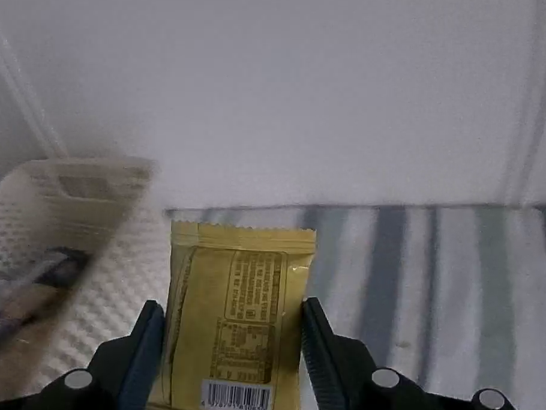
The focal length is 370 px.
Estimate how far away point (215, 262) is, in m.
0.117
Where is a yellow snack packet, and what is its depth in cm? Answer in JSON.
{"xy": [239, 328], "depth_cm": 10.1}
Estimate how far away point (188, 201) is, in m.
0.364
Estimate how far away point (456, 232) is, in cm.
26.4
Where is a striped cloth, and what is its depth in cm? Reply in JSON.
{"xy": [503, 328], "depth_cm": 20.0}
